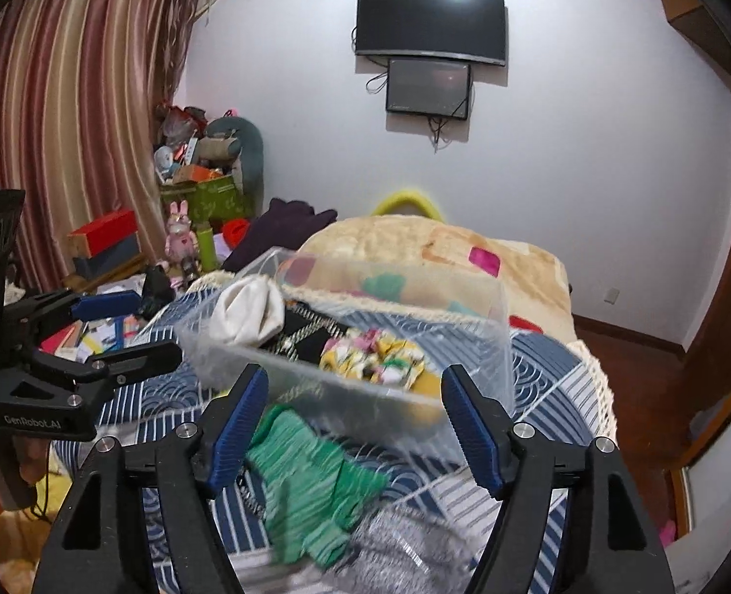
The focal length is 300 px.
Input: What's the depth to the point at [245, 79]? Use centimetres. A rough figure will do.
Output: Roughly 140 centimetres.
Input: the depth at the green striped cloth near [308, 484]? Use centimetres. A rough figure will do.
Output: Roughly 15 centimetres.
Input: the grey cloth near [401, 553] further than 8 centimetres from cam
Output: Yes.
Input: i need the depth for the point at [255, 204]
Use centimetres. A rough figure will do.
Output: Roughly 180 centimetres.
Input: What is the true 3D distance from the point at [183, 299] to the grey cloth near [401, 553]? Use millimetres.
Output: Roughly 412 millimetres.
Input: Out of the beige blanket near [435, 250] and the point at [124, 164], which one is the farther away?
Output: The point at [124, 164].
